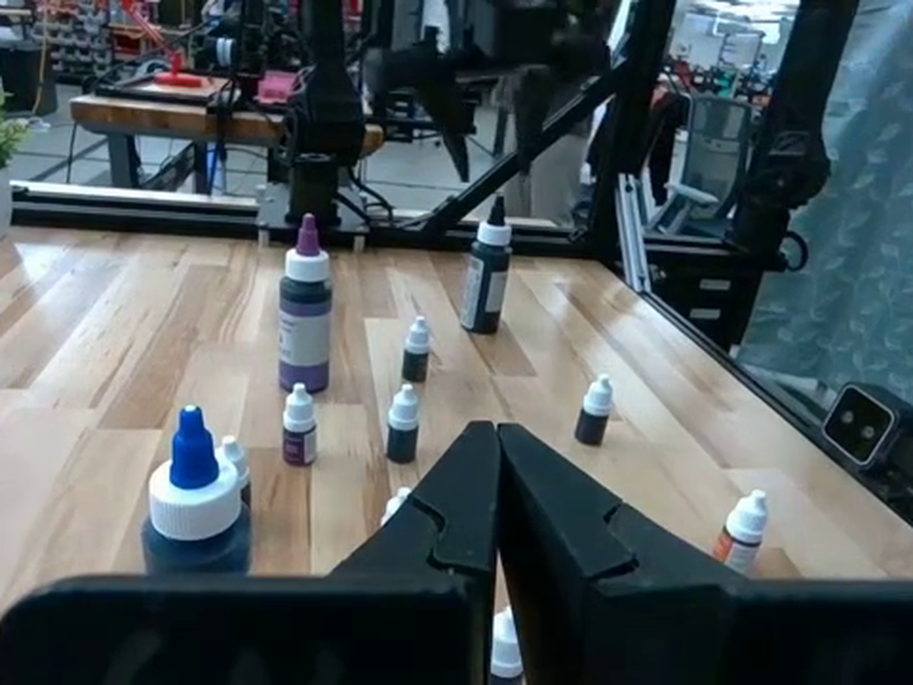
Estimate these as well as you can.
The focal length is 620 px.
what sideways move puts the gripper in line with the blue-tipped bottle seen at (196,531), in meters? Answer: 0.089 meters left.
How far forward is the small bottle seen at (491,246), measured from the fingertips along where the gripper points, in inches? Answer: 16.5 inches.
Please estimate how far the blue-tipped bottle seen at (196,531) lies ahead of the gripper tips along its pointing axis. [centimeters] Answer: 6.3 centimeters.
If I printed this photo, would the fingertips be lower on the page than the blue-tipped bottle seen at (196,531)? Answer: No.
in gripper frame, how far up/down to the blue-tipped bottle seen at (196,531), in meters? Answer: 0.063 meters down.
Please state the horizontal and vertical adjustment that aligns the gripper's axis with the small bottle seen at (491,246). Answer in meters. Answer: 0.025 meters right; 0.040 meters down.
